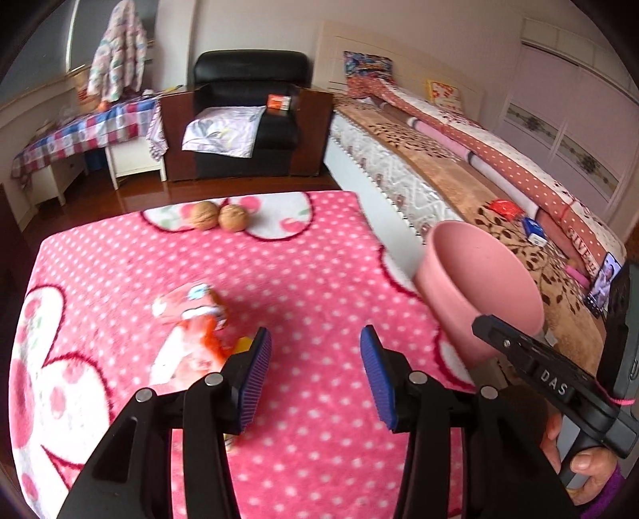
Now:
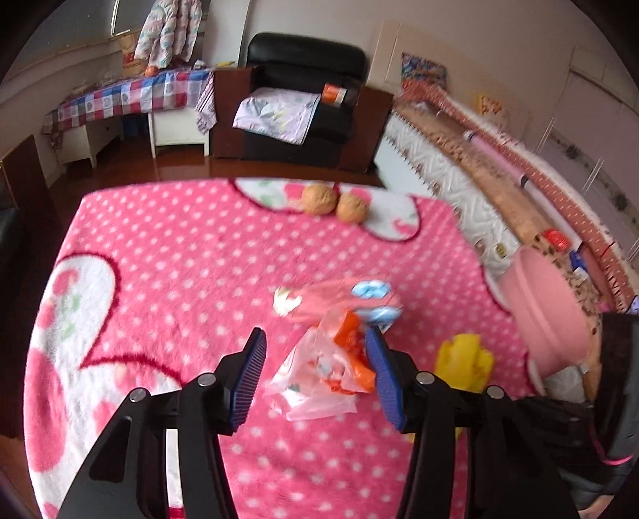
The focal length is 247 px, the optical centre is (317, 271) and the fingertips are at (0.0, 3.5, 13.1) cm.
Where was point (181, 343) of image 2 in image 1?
[99, 341]
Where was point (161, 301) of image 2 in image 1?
[89, 313]
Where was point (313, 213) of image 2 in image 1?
[201, 228]
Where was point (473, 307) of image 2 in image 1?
[363, 292]
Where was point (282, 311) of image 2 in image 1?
[156, 314]
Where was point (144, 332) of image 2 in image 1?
[78, 337]
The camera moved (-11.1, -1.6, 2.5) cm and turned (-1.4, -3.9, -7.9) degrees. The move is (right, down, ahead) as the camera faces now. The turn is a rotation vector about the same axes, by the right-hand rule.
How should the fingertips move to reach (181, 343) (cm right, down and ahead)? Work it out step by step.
Same point in image 1: (99, 341)
Lens distortion: too large to triangulate
Depth by eye ≈ 15.2 cm
Right of the camera ≈ -9.7 cm
Down from the camera ≈ 5.2 cm
Offset = (right, down, depth) - fingertips = (-9.7, 5.2, 15.2) - (0.0, 3.5, 13.1) = (-9.7, 1.7, 2.1) cm
If I closed now, would that point be between the fingertips? no
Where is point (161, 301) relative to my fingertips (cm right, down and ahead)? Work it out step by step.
Same point in image 1: (89, 313)
Lens distortion: too large to triangulate
Depth by eye ≈ 16.6 cm
Right of the camera ≈ -12.4 cm
Down from the camera ≈ 2.4 cm
Offset = (right, down, depth) - fingertips = (-12.4, 2.4, 16.6) - (0.0, 3.5, 13.1) = (-12.4, -1.1, 3.5) cm
If I closed now, would that point be between the fingertips? no
